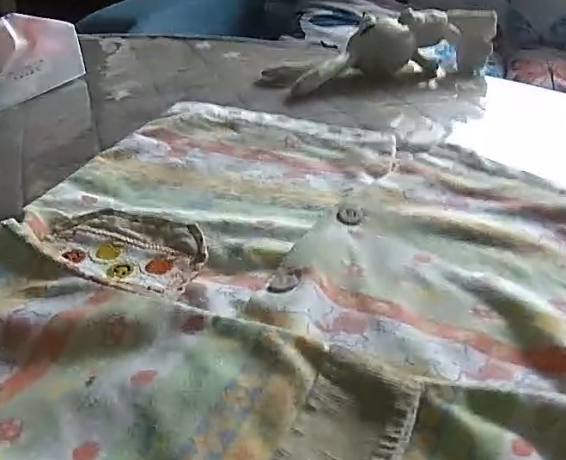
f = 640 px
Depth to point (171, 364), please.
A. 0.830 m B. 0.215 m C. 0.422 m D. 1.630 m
B
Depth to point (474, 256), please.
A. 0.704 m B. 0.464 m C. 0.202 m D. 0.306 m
D
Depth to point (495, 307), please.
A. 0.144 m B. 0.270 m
B
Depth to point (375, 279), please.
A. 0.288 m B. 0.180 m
A
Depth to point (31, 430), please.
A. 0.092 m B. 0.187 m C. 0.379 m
B
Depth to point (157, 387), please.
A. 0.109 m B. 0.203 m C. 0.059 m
B
